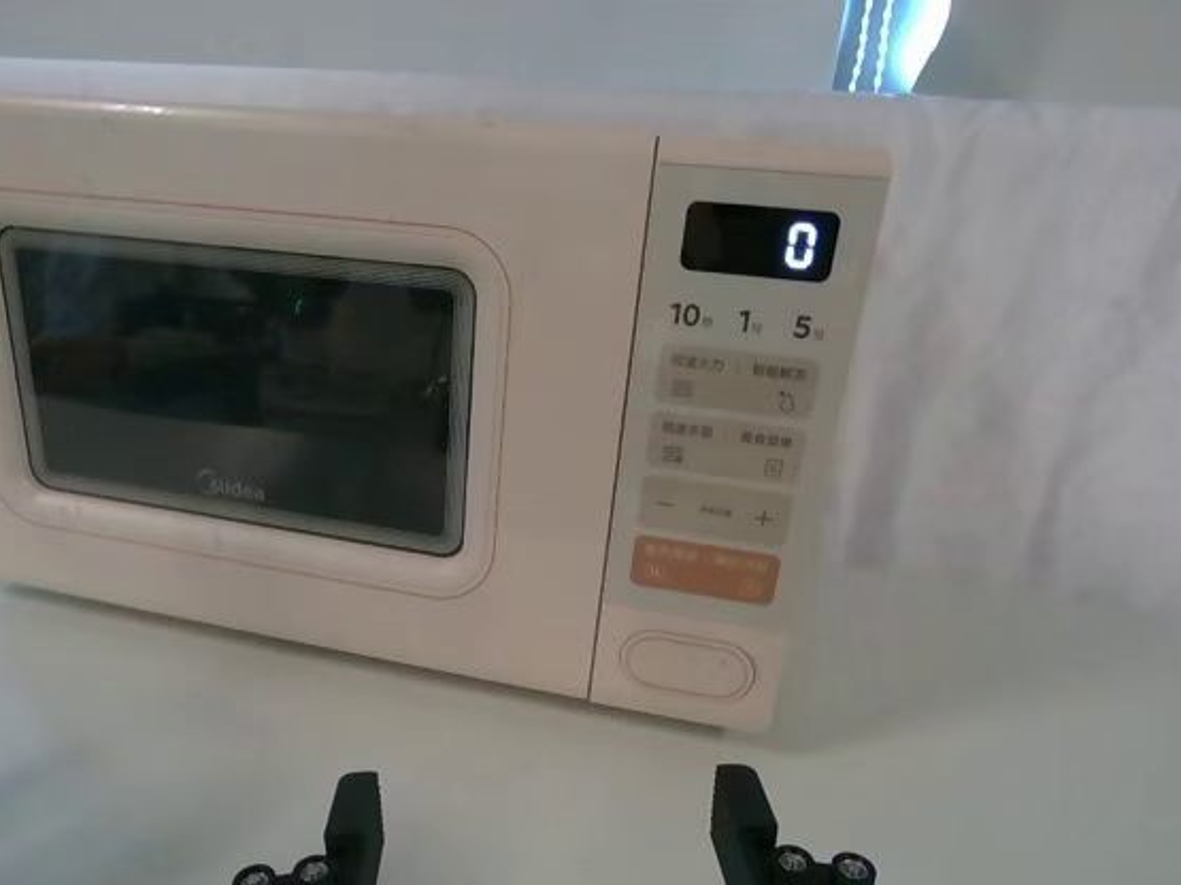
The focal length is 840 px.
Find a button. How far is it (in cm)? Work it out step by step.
Location: (692, 664)
Endpoints: (621, 655), (754, 675)
Span in the image = √((754 - 621)² + (675 - 655)²) = 134 px
Physical span ≈ 5.7 cm
Distance from the camera = focal length × physical span / span in the image = 840 × 5.7 / 134 = 35.7 cm
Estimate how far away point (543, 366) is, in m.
0.331
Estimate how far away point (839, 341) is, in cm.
30.2
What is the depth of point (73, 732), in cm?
35.5
